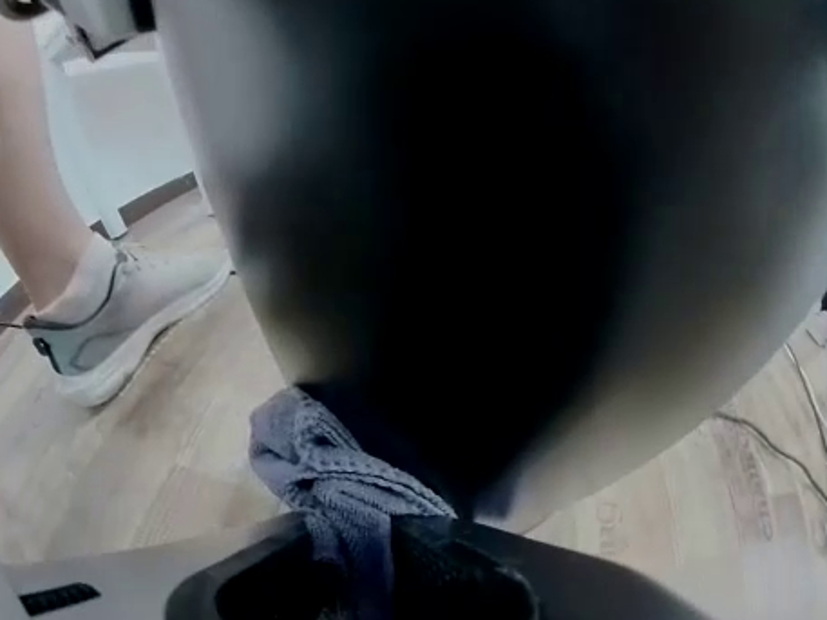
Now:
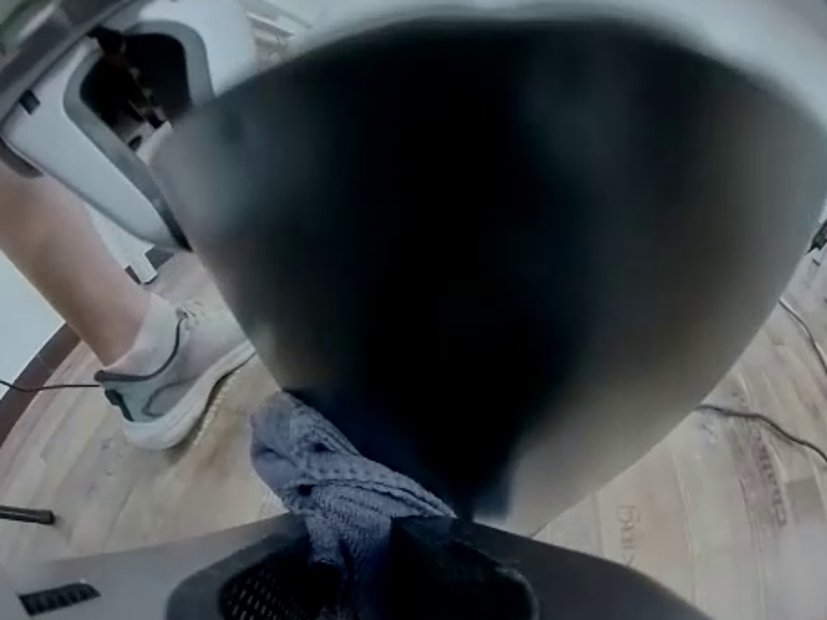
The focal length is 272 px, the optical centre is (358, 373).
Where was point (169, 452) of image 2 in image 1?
[95, 408]
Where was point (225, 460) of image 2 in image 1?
[146, 413]
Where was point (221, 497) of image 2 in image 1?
[135, 454]
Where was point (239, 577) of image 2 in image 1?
on the gripper
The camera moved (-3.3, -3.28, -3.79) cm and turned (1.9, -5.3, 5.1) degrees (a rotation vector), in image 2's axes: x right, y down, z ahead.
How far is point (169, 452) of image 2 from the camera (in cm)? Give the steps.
Match in image 1: (95, 408)
Lens distortion: too large to triangulate
Depth: about 30.9 cm
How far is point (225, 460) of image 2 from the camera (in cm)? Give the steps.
Match in image 1: (146, 413)
Lens distortion: too large to triangulate
Depth: about 28.9 cm
